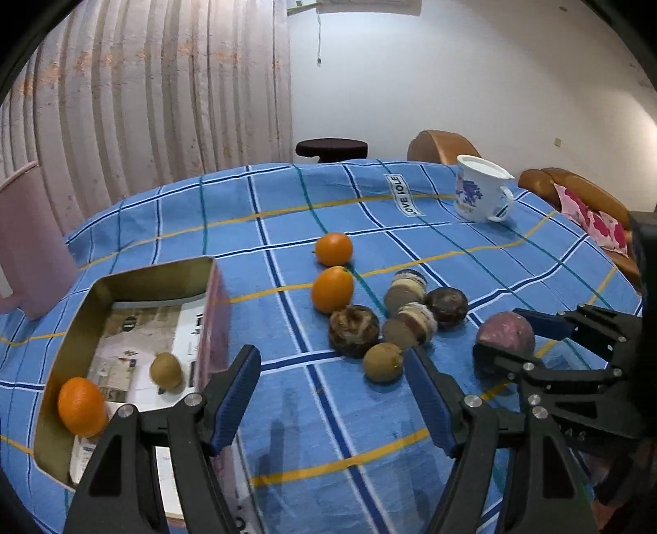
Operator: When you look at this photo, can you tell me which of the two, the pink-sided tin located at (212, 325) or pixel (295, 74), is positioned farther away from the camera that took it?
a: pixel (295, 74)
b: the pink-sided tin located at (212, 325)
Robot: a: pixel (295, 74)
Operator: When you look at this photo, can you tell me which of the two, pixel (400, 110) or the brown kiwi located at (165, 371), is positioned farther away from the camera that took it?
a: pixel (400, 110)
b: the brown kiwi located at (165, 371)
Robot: a: pixel (400, 110)
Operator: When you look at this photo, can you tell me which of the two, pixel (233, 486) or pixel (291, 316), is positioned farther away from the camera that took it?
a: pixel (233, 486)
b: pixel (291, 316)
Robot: b: pixel (291, 316)
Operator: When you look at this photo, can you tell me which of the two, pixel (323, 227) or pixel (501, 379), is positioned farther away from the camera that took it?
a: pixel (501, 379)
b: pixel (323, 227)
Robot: b: pixel (323, 227)
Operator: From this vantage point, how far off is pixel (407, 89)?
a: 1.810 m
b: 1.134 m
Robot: a: 1.810 m
